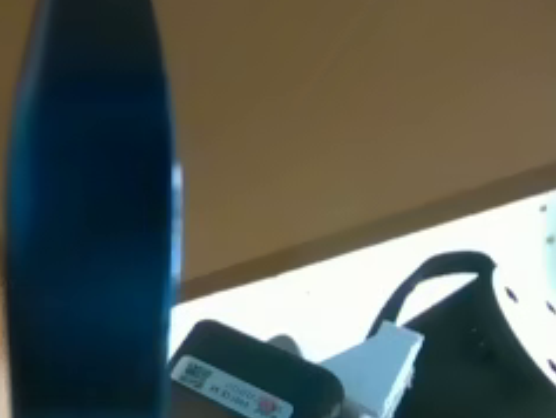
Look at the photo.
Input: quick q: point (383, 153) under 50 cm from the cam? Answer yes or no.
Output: no
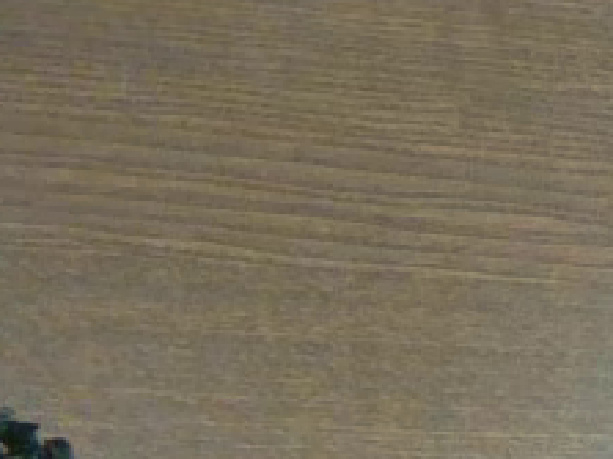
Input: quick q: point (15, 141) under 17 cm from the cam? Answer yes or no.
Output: no
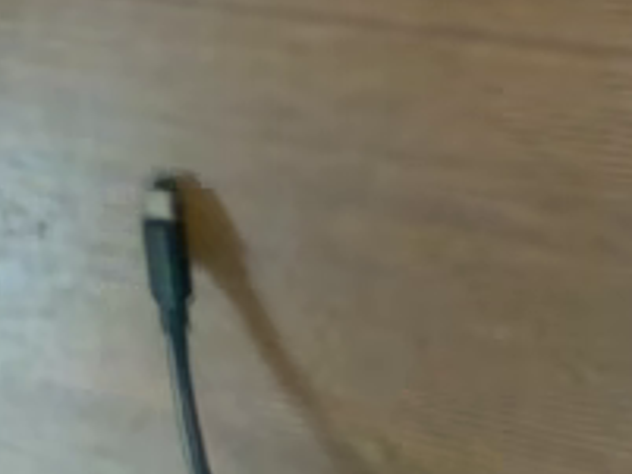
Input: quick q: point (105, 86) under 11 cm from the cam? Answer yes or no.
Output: no
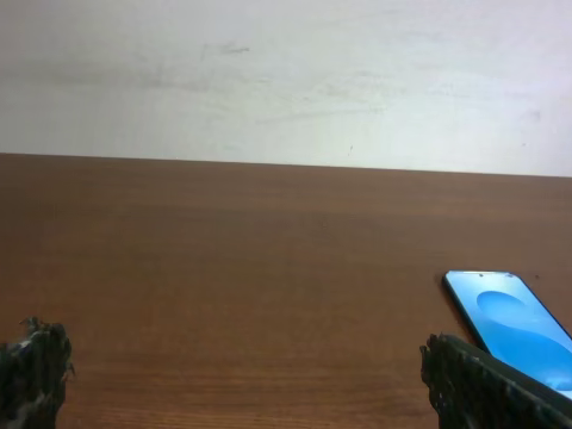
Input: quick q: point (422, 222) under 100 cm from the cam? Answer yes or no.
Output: yes
